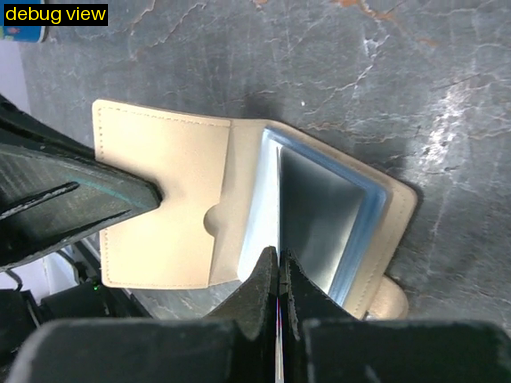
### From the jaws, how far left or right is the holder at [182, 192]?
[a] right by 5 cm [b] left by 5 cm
b

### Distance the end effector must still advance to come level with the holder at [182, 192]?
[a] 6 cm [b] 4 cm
b

